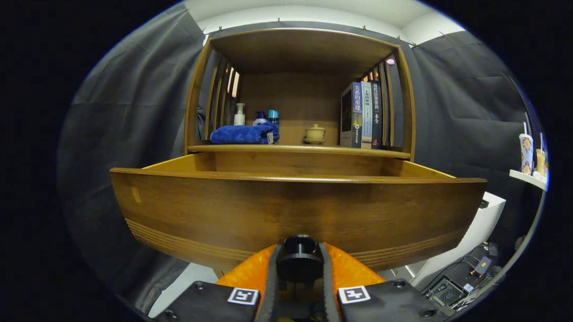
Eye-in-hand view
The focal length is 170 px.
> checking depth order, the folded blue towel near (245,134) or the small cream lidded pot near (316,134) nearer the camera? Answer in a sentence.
The folded blue towel is nearer.
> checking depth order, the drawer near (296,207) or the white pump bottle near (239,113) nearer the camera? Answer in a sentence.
The drawer is nearer.
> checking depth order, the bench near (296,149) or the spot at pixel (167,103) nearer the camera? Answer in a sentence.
The bench near (296,149) is nearer.
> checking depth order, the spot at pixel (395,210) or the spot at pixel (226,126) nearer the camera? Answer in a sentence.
The spot at pixel (395,210) is nearer.
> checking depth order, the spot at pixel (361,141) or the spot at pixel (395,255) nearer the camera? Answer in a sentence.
The spot at pixel (395,255) is nearer.
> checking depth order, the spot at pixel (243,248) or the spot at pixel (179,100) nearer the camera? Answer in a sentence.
The spot at pixel (243,248) is nearer.
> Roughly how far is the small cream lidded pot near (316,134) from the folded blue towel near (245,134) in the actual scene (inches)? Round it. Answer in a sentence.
The distance is about 11 inches.
